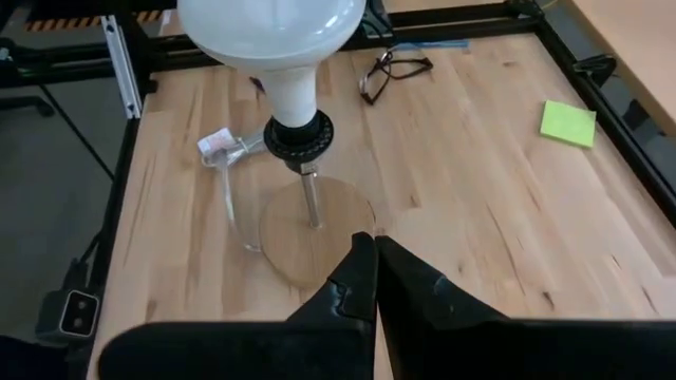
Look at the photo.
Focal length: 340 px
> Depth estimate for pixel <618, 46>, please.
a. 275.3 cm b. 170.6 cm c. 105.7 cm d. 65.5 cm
d
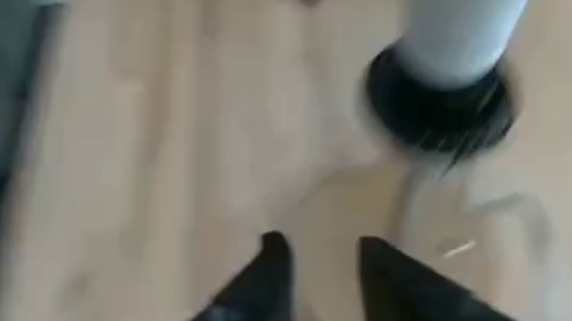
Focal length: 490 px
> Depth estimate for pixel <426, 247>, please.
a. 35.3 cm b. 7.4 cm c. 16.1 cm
a
